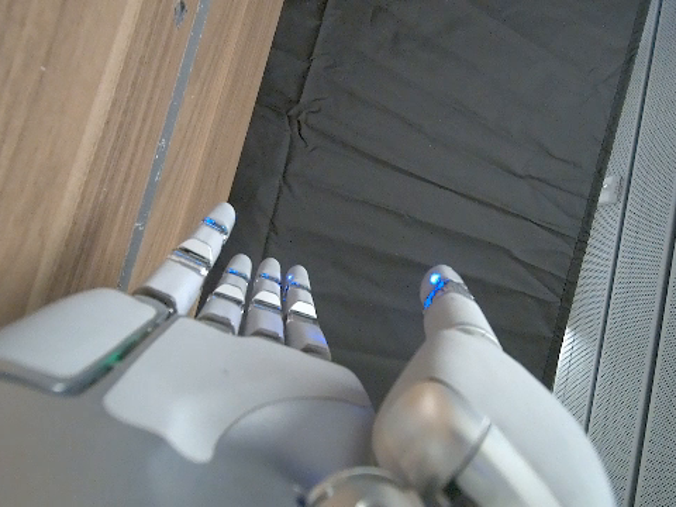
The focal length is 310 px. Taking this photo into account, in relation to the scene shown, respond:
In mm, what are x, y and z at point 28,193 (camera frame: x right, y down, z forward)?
(-137, -24, 133)

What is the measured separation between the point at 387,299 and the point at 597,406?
1.27 m

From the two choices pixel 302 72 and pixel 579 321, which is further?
pixel 579 321

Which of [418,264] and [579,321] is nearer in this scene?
[418,264]

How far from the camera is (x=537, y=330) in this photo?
2.605ft

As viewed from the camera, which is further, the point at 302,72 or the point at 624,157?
the point at 624,157

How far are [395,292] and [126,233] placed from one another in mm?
554

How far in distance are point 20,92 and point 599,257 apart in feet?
6.43

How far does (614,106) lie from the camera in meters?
0.84

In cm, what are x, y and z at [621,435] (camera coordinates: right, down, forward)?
(108.4, 64.8, 123.0)

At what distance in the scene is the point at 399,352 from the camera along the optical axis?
0.69 m

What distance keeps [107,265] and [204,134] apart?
0.568ft

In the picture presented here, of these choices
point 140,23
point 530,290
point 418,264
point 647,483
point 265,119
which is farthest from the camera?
point 647,483

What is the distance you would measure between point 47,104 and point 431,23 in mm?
813

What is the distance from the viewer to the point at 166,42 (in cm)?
21.4

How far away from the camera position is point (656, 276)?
1.28 metres

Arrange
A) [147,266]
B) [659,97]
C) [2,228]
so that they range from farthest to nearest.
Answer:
[659,97] > [147,266] > [2,228]

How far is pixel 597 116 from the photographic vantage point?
2.709 ft

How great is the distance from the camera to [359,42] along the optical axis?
682mm

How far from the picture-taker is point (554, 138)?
805 mm

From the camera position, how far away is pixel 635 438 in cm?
118.5

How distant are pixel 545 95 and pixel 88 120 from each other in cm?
95.7

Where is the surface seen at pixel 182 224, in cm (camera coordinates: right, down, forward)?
(-16.7, -2.8, 32.8)
